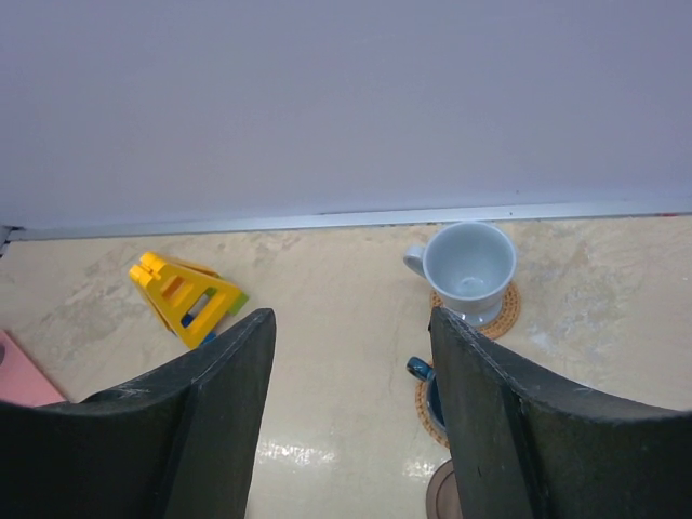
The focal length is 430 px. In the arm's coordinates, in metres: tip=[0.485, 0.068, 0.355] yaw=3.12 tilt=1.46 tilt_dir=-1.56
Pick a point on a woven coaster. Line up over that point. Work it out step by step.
Woven coaster: at (503, 327)
Spot straight below the gripper: (440, 460)
Gap right in the image ~ 0.081 m
Gap up in the image ~ 0.131 m
Image right, in the arm's axes = (cos(yaw), sin(yaw)) = (cos(3.12), sin(3.12)) = (-1.000, 0.022)
Image up, in the arm's axes = (-sin(yaw), cos(yaw)) = (-0.022, -1.000)
Move = gap right * image right + gap up * image up = 0.081 * (-1.000, 0.022) + 0.131 * (-0.022, -1.000) = (-0.084, -0.129) m
Target = tip + move = (0.485, 0.068) + (-0.084, -0.129) = (0.401, -0.061) m
Length of the move = sqrt((-0.084)**2 + (-0.129)**2) = 0.154 m
Lined up before moving (within 0.02 m)? 0.154 >= 0.02, so no
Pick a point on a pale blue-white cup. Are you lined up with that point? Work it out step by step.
Pale blue-white cup: at (467, 262)
Spot straight below the gripper: (440, 460)
Gap right in the image ~ 0.053 m
Gap up in the image ~ 0.184 m
Image right, in the arm's axes = (cos(yaw), sin(yaw)) = (cos(3.12), sin(3.12)) = (-1.000, 0.022)
Image up, in the arm's axes = (-sin(yaw), cos(yaw)) = (-0.022, -1.000)
Move = gap right * image right + gap up * image up = 0.053 * (-1.000, 0.022) + 0.184 * (-0.022, -1.000) = (-0.057, -0.183) m
Target = tip + move = (0.485, 0.068) + (-0.057, -0.183) = (0.428, -0.115) m
Length of the move = sqrt((-0.057)**2 + (-0.183)**2) = 0.192 m
Lined up (within 0.02 m)? 0.192 >= 0.02, so no
